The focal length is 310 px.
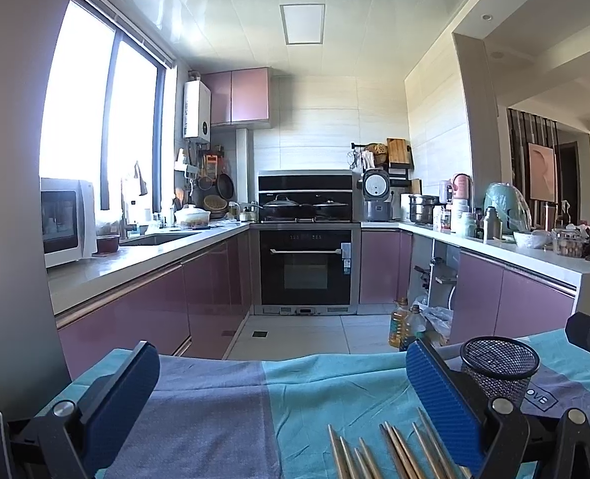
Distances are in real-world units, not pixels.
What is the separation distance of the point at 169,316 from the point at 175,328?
0.07 metres

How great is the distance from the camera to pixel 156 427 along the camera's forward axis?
25.7cm

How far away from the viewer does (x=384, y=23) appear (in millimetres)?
1774

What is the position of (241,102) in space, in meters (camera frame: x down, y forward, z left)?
(-1.305, 2.681, 0.496)

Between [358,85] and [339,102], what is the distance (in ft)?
0.98

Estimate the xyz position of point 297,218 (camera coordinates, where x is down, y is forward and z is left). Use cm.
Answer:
(-18.6, 266.7, -2.2)

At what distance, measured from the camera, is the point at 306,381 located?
363mm

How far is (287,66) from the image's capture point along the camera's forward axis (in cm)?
262.0

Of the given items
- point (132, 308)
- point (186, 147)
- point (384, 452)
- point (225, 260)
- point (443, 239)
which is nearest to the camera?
point (384, 452)

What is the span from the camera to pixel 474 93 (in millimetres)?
1666

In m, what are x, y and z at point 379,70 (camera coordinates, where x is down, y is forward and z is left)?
(-1.682, 2.653, -0.853)

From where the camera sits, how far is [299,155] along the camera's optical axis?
297.7 centimetres

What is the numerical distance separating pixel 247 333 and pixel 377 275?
3.851 feet

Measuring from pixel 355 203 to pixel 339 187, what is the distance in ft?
0.69

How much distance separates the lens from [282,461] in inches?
9.02

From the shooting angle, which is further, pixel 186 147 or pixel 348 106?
pixel 348 106

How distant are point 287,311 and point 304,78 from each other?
2.31 meters

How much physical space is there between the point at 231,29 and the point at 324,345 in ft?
7.90

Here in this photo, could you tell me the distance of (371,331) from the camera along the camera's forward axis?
7.309ft

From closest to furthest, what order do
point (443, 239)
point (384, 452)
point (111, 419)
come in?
point (111, 419)
point (384, 452)
point (443, 239)

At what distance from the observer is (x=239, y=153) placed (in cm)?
294.4

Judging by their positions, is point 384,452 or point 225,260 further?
point 225,260
